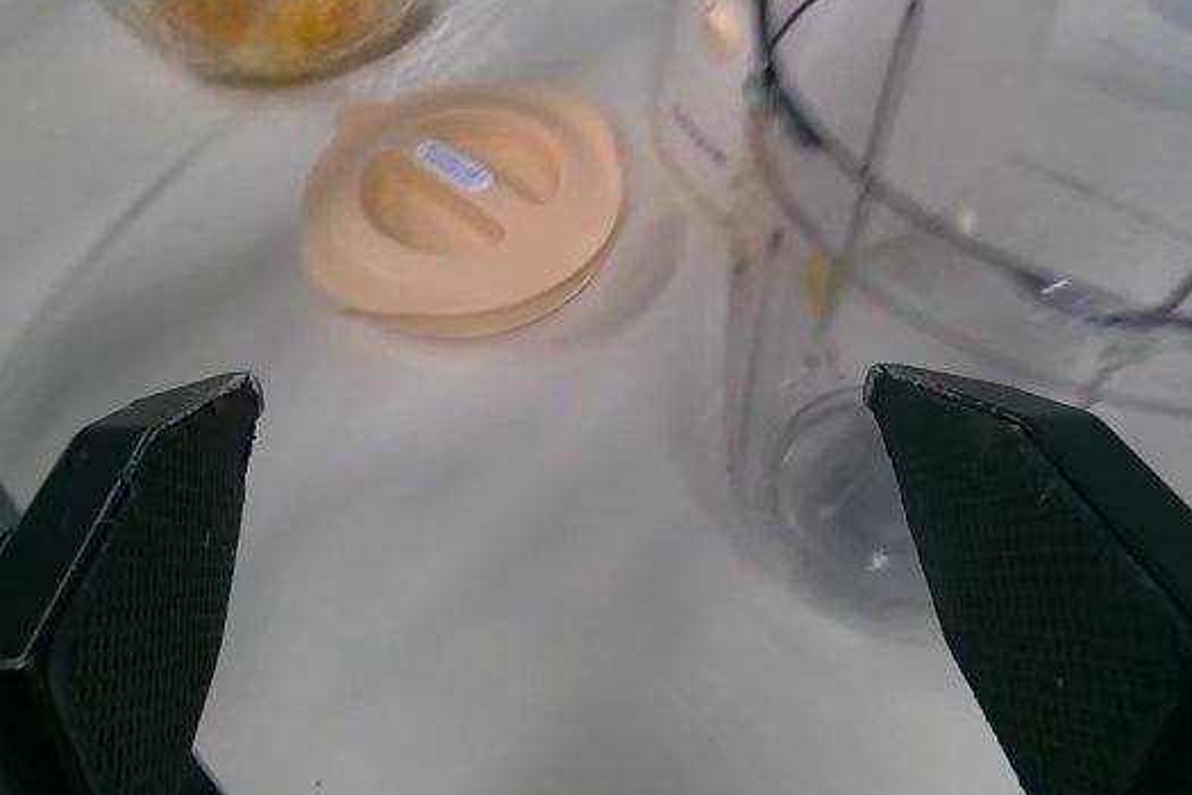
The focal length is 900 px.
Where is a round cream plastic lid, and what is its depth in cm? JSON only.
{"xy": [459, 207], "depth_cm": 36.0}
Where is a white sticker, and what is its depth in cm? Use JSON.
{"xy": [441, 155], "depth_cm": 37.3}
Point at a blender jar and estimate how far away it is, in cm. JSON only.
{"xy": [909, 48], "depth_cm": 21.1}
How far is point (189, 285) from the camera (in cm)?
36.9
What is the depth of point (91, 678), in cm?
6.1
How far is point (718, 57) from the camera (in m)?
0.326
